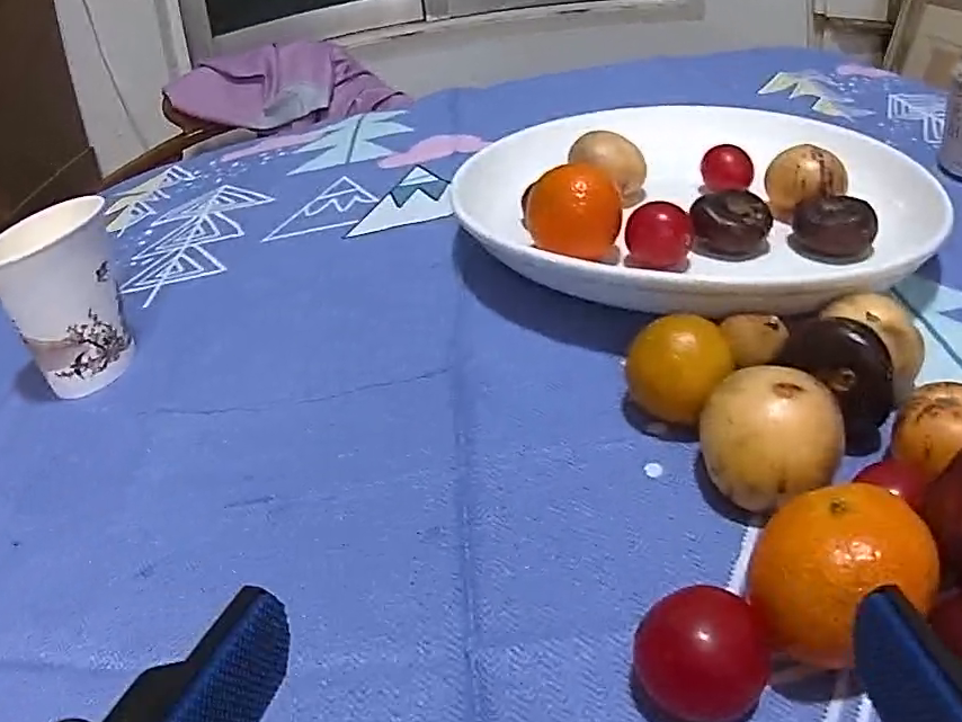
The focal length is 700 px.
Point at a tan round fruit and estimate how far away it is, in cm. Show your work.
Location: (769, 429)
Edges: (704, 463), (836, 403)
Apparent span = √((836 − 704)² + (463 − 403)²) = 145 px
Real span ≈ 4.3 cm
Distance from the camera = focal length × real span / apparent span = 700 × 4.3 / 145 = 20.8 cm
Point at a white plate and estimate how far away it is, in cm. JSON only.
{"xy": [782, 282], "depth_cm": 23.8}
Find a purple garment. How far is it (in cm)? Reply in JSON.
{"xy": [300, 83], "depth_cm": 101.1}
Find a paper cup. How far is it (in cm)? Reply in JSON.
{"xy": [50, 272], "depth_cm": 24.4}
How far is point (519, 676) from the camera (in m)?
0.168
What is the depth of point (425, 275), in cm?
34.1
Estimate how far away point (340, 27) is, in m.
1.324
